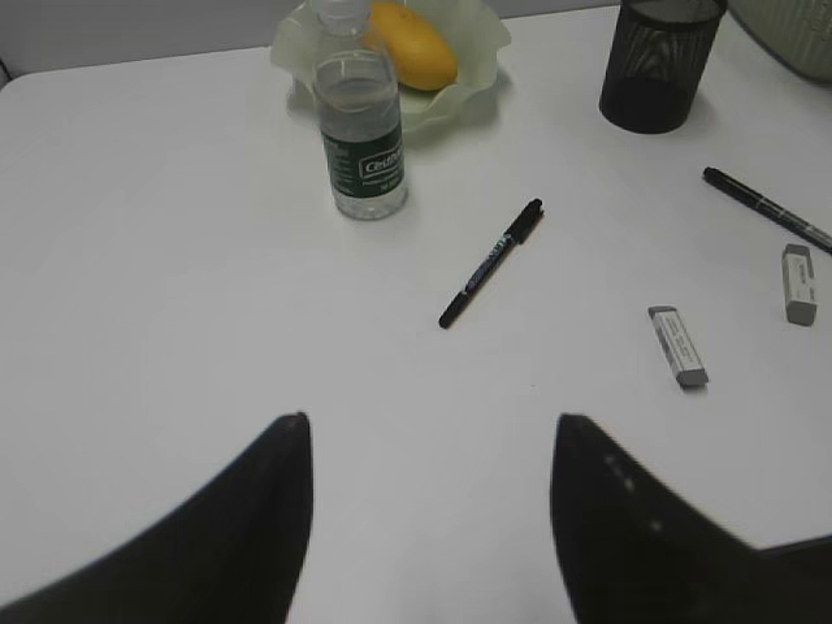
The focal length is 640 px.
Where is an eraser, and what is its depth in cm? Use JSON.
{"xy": [679, 347], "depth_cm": 41.0}
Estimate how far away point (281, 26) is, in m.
0.592
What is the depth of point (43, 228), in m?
0.511
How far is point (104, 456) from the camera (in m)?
0.382
